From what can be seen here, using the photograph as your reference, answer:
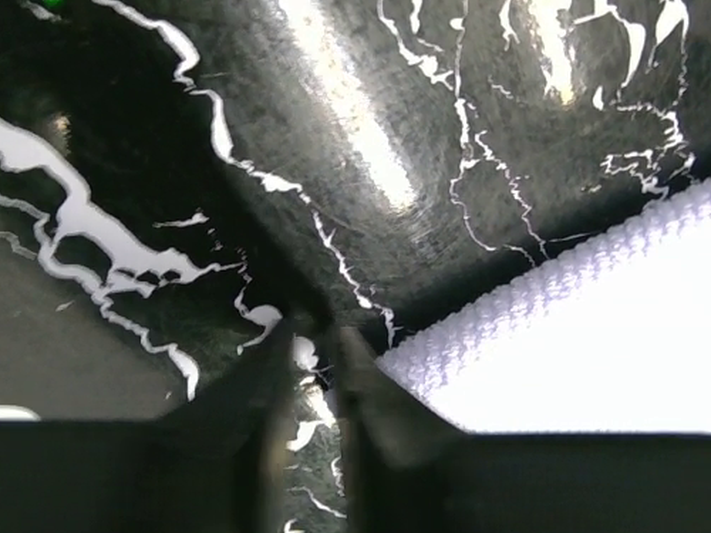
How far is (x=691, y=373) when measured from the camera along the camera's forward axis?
21.3cm

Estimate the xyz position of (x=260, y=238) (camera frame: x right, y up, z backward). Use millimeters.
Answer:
(-23, 7, -134)

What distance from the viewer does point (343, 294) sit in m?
0.15

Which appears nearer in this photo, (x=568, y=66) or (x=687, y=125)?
(x=568, y=66)

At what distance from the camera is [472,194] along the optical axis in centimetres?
14.8

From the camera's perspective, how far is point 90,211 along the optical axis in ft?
0.38

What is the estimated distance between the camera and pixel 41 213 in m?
0.11

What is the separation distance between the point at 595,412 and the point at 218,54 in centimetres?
17.7

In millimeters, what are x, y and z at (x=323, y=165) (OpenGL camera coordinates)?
(-8, 24, -130)

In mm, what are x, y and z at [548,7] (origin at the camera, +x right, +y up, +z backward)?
(44, 59, -129)

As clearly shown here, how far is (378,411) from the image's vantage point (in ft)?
0.28

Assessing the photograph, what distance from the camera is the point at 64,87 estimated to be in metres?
0.10

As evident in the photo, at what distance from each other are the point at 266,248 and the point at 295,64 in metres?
0.04

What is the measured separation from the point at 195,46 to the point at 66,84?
26 mm

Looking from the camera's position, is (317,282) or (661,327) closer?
(317,282)

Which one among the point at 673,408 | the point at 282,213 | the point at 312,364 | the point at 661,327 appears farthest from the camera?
the point at 673,408

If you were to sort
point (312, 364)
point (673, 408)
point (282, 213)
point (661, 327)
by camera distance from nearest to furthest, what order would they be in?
point (282, 213), point (312, 364), point (661, 327), point (673, 408)

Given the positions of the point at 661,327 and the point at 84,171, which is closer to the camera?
the point at 84,171

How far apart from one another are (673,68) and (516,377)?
0.312 ft

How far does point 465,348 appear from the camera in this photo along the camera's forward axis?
0.15 metres

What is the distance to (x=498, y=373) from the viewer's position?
0.544 feet
